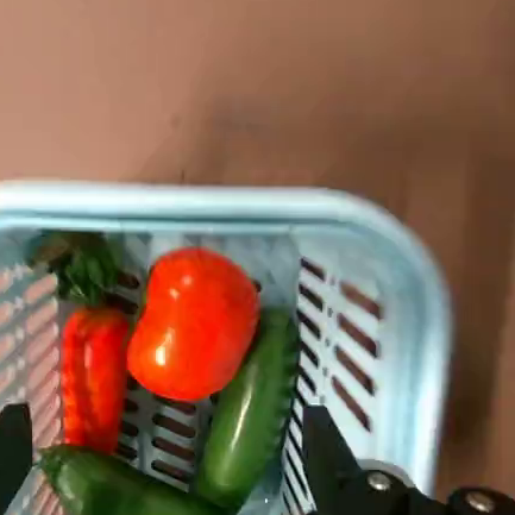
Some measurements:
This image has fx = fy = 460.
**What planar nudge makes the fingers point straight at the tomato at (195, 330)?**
Right 0.3 inches; up 0.2 inches.

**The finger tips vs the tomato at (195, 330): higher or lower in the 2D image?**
Lower.

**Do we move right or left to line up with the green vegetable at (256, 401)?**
Right.

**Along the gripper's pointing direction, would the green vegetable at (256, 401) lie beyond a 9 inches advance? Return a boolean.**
False

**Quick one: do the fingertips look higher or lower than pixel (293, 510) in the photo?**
Higher.

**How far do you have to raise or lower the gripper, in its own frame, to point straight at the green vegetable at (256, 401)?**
Down 2.1 inches.

